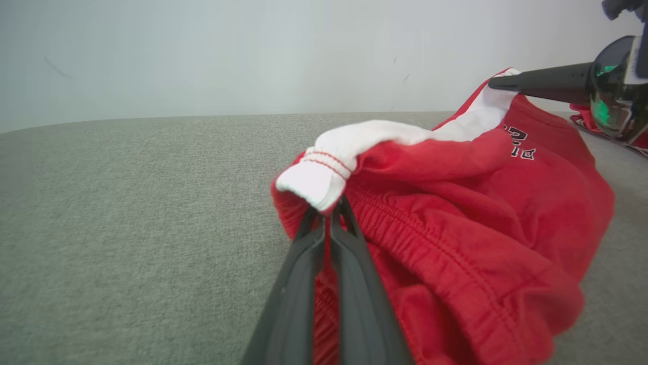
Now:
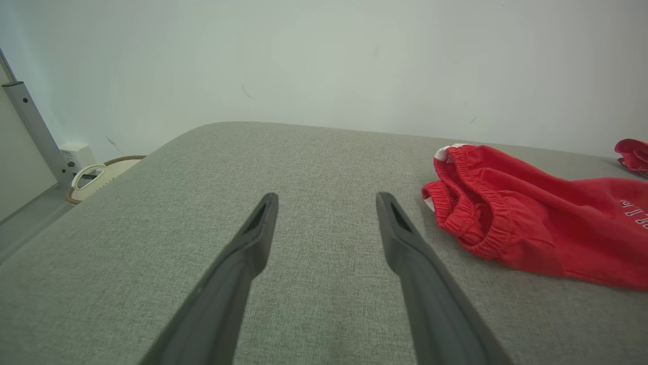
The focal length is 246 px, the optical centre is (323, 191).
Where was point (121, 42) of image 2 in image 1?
out of view
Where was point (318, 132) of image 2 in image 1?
[177, 134]
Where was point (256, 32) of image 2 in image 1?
out of view
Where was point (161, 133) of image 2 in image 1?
out of view
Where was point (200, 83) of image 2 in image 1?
out of view
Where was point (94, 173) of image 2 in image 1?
out of view
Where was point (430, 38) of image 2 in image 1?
out of view
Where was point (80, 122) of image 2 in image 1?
out of view
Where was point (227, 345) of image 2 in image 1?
on the gripper
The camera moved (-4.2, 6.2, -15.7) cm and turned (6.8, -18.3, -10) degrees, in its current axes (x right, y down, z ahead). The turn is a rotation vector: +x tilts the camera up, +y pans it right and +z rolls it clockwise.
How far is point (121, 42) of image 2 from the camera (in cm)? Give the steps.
In image 1: out of view, so can't triangulate
Depth ≈ 56.8 cm
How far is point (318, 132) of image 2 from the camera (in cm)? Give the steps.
In image 1: (177, 134)
Lens distortion: small
Without the rotation = (177, 134) rotated by (-6.8, 18.3, 10) degrees = (278, 154)
Disparity in x = 278 − 318 = -40 px
Pixels from centre = 278 − 323 = -45 px
Depth = (focal length × move right − pixels from centre × move ahead) / disparity = (246 × (-4.2) − (-45) × (-15.7)) / (-40) = (-1033.2 − 706.5) / (-40) = -1739.7 / (-40) = 43.5 cm
